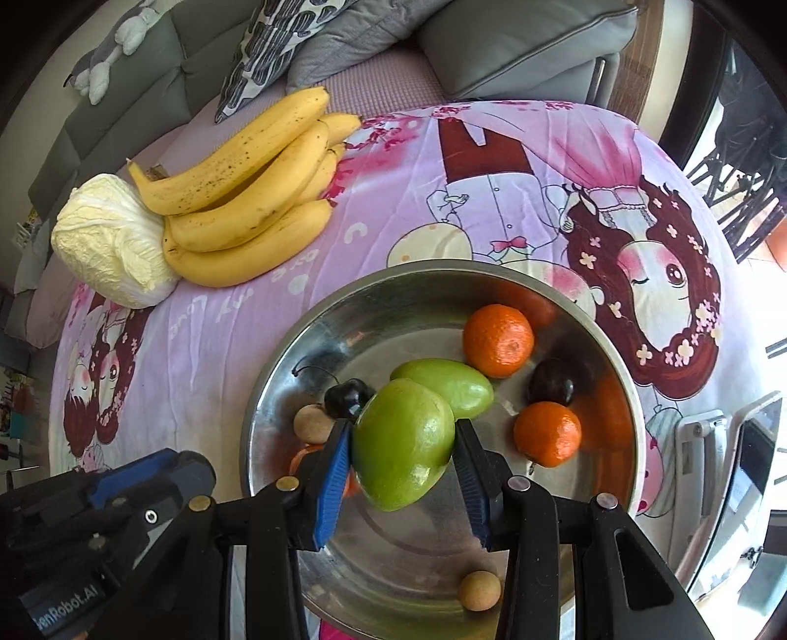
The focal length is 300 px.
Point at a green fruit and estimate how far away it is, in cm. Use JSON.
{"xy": [403, 434], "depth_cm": 10.0}
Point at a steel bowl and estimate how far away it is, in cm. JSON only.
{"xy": [386, 576], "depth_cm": 15.1}
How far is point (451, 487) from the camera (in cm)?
16.3
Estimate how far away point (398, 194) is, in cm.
23.3
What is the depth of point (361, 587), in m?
0.146
